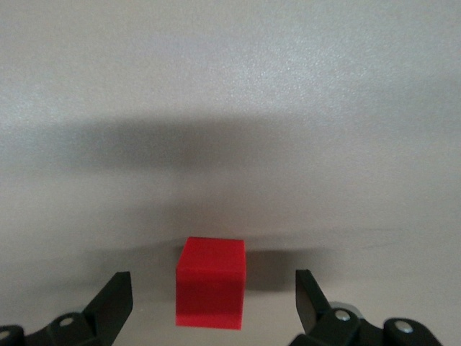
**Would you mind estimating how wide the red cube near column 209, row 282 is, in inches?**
That'd be about 1.3 in.

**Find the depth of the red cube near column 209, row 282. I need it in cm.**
Approximately 13.4 cm.

